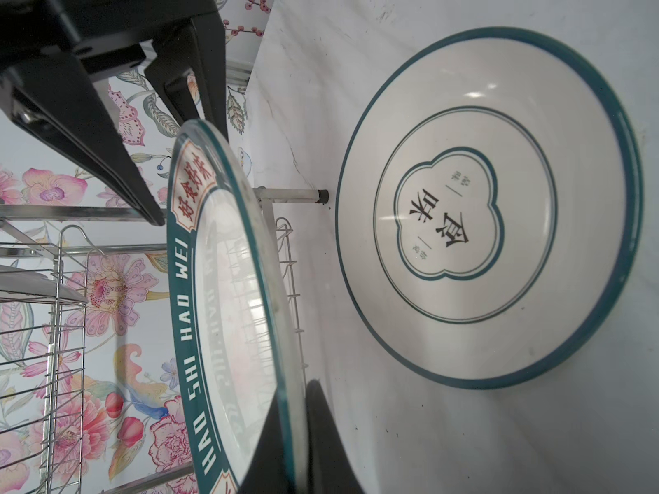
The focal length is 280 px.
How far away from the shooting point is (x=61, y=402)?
42.2 cm

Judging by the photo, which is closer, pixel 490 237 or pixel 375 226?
pixel 490 237

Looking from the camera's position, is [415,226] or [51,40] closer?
[51,40]

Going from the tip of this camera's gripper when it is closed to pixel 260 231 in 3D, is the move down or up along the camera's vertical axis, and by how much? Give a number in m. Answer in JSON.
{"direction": "up", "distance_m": 0.053}

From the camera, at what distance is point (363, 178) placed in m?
0.261

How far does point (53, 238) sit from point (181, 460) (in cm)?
44.7

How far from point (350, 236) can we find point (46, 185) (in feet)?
1.937

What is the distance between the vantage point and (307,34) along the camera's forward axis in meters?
0.367

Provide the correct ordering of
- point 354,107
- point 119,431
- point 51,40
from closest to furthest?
point 51,40
point 354,107
point 119,431

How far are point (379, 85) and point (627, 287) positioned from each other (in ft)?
0.690

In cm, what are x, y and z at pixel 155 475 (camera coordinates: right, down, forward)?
(-24.5, 30.0, 37.2)

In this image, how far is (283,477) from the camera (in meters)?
0.060

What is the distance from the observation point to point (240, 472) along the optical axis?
15.9 centimetres

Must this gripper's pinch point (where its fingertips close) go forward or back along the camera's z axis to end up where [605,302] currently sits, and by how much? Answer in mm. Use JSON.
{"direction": "forward", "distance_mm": 39}

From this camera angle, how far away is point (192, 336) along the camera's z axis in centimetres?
21.0

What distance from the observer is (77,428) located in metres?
0.426

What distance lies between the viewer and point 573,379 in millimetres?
148

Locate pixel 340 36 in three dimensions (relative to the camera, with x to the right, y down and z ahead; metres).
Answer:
(0.011, -0.216, 0.302)

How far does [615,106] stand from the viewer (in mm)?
129

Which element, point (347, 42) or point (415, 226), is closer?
point (415, 226)

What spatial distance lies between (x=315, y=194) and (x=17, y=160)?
0.574 m

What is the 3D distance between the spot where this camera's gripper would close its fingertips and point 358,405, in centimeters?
23.5

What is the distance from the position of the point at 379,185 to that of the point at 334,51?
17.0cm

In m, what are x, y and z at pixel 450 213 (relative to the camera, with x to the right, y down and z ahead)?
(0.080, -0.022, 0.198)

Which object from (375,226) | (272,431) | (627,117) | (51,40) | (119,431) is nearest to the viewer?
(272,431)

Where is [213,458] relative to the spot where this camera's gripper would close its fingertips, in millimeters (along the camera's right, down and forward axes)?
(-64, 78, 80)

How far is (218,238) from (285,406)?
0.413 ft
